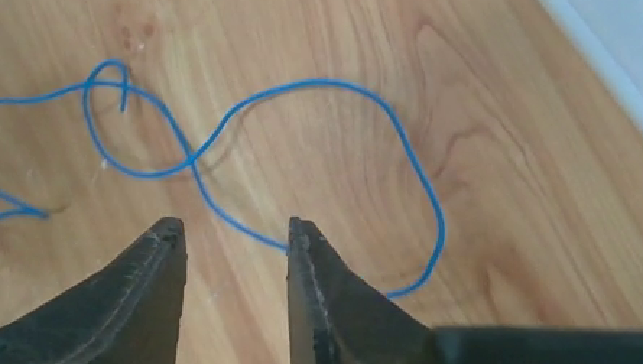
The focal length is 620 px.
**So which is further, the spot at pixel (x=57, y=123) or the spot at pixel (x=525, y=137)? Tell me briefly.**
Probably the spot at pixel (x=57, y=123).

**Which one is more in the foreground, the spot at pixel (x=308, y=356) or the spot at pixel (x=455, y=298)? Tell me briefly.**
The spot at pixel (x=308, y=356) is the nearer one.

**Which sits in front relative to the camera, the spot at pixel (x=591, y=214) or the spot at pixel (x=110, y=256)? Tell me briefly.**
The spot at pixel (x=591, y=214) is closer.

**What is the distance between the camera and the spot at pixel (x=559, y=202)? Roughly is fine. Tell me briefly.**
Roughly 205 millimetres.

